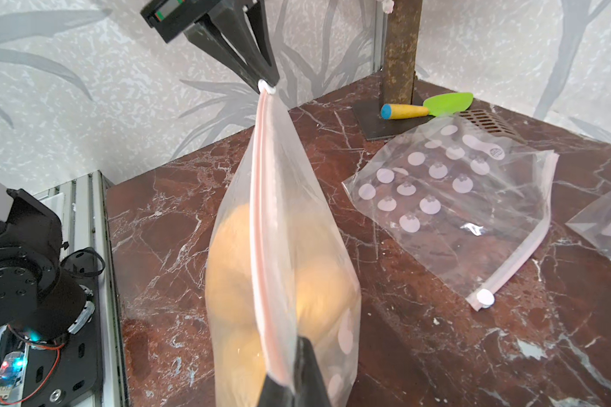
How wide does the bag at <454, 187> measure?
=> 0.229m
